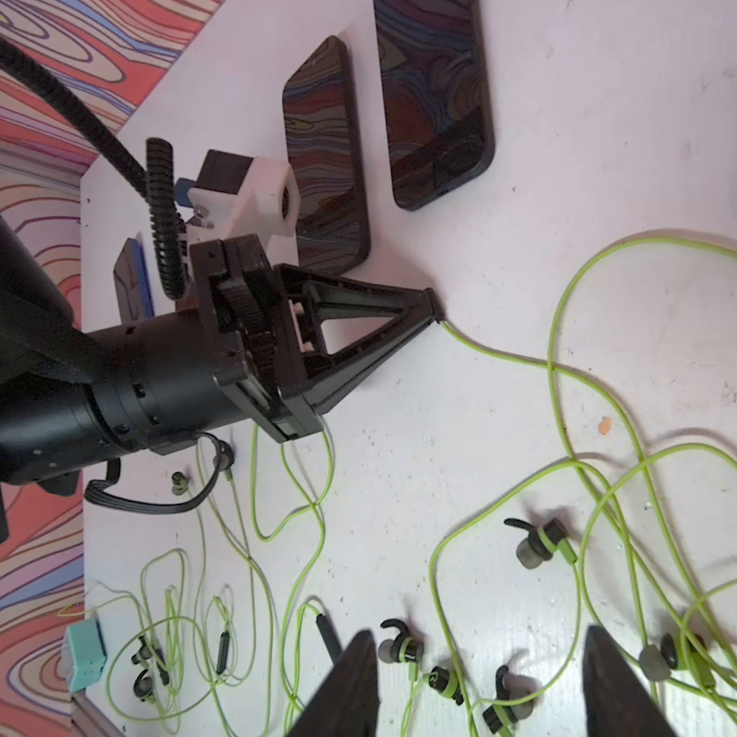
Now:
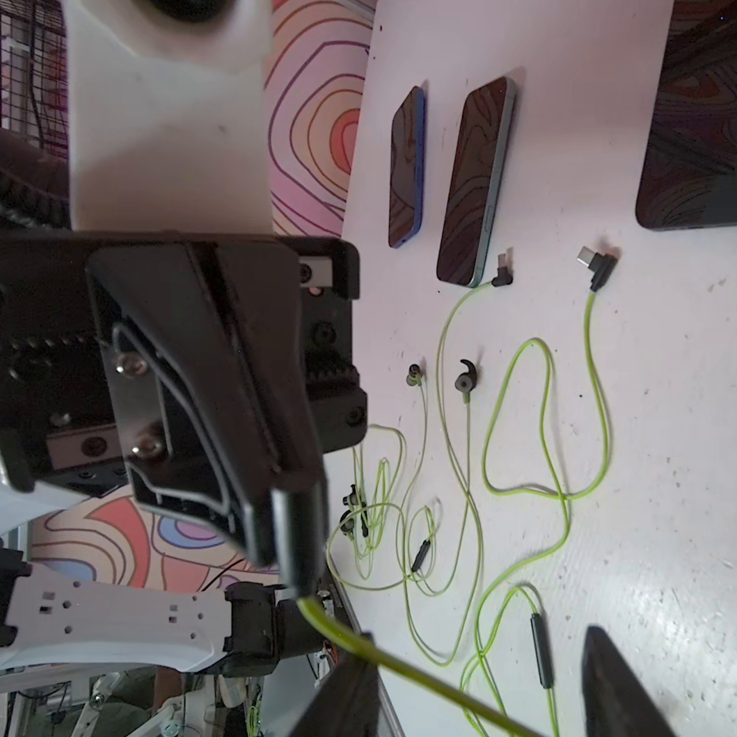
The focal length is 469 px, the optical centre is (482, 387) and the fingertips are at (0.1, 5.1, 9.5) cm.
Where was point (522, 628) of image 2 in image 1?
[314, 638]
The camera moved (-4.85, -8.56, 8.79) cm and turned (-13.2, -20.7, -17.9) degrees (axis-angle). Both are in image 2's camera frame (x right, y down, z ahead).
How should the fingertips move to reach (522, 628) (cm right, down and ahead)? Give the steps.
Match in image 1: (314, 638)
Lens distortion: small
Without the rotation = (314, 638) rotated by (13.2, 20.7, 17.9) degrees = (451, 471)
Disparity in y = 471 - 628 = -157 px
Pixels from centre = 471 - 387 = 84 px
Depth = (focal length * move down - pixels from centre * move ahead) / disparity = (469 * (-8.56) - 84 * 8.79) / (-157) = (-4014.64 - 738.36) / (-157) = -4753 / (-157) = 30.3 cm
Right of the camera ~ 2.6 cm
Down from the camera ~ 14.6 cm
Offset = (right, down, depth) - fingertips = (2.6, 14.6, 30.3) - (0.1, 5.1, 9.5) = (2.5, 9.5, 20.8) cm
Would the fingertips close on that exact spot? no
